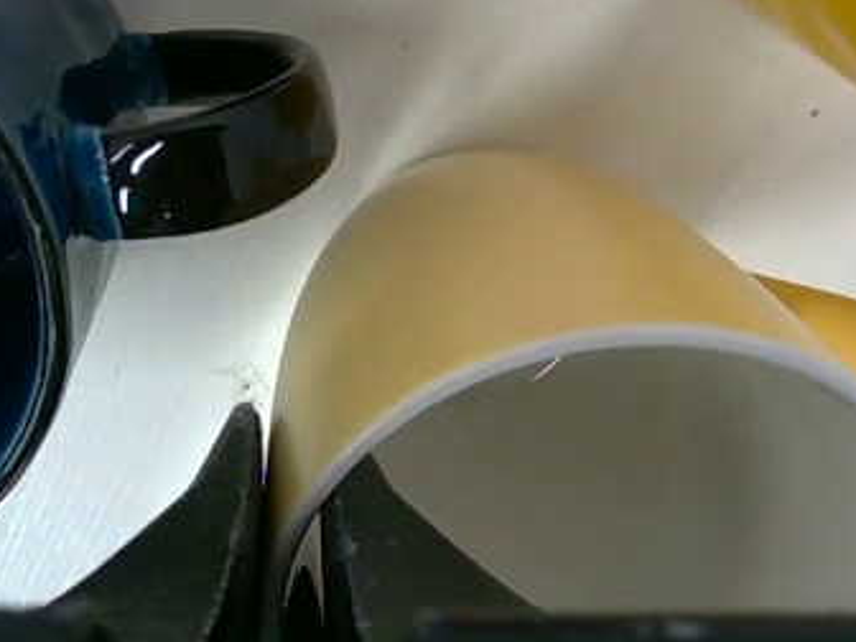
### If the end effector travels 1.2 centimeters straight along where it's pointed, does it stop short of the cream mug seen at [643, 426]? Write 1 for yes and 0 for no.
1

### How far should you strafe to line up with the cream mug seen at [643, 426]?
Right 6.6 centimeters.

